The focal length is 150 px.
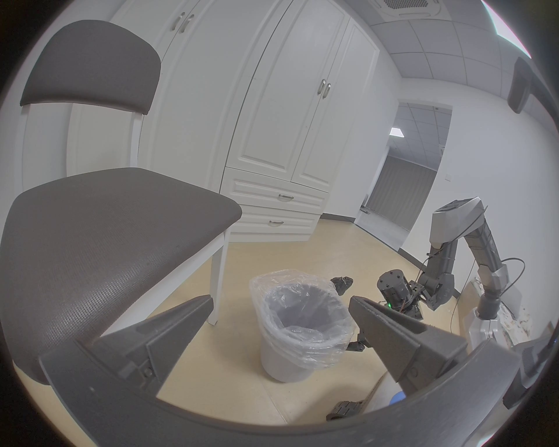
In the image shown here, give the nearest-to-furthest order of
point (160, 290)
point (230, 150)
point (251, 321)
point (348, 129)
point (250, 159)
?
point (160, 290), point (251, 321), point (230, 150), point (250, 159), point (348, 129)

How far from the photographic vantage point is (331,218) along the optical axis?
2208 millimetres

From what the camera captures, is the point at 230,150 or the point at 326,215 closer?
the point at 230,150

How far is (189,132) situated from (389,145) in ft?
21.668

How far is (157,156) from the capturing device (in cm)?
49.5

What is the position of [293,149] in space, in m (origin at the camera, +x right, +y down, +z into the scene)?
(0.082, -0.426, 0.799)

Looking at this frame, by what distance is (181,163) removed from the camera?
56.3 centimetres

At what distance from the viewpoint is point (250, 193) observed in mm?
802

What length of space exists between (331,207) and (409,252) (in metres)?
1.323

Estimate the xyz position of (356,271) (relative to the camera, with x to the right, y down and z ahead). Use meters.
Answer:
(0.599, 0.363, 1.062)

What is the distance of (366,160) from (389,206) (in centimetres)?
403.6

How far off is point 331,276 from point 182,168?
1018 millimetres

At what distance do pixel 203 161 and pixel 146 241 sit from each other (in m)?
0.619

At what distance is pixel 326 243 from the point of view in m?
1.363

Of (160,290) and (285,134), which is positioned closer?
(160,290)

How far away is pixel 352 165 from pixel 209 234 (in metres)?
2.192

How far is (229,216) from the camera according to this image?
240mm

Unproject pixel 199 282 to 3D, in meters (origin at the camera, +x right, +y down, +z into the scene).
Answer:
(-0.342, 0.246, 0.579)

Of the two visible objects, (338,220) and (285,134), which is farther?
(338,220)

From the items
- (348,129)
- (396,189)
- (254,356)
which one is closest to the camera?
(254,356)

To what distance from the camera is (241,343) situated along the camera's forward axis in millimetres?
410

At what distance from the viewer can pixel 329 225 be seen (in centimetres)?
191.5

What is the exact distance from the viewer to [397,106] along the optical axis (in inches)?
69.15
